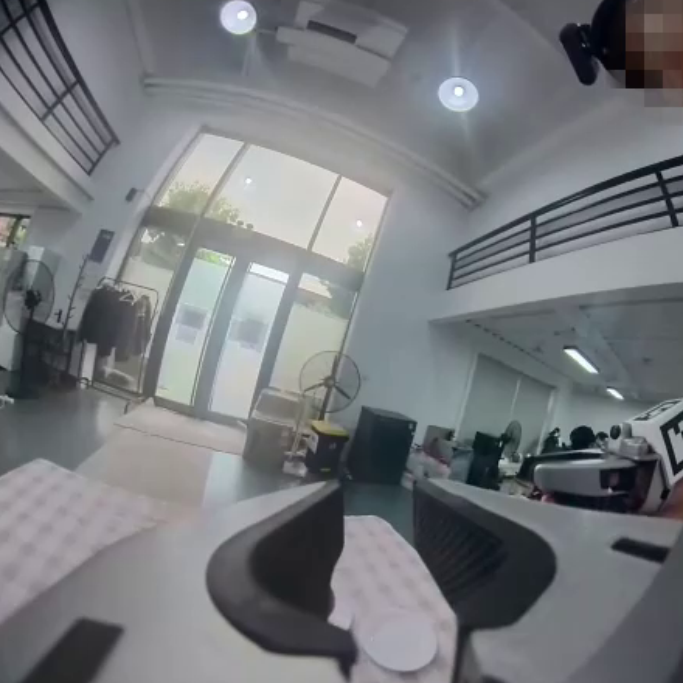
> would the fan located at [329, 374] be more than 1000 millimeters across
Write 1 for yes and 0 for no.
0
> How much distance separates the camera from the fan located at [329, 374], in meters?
2.930 meters
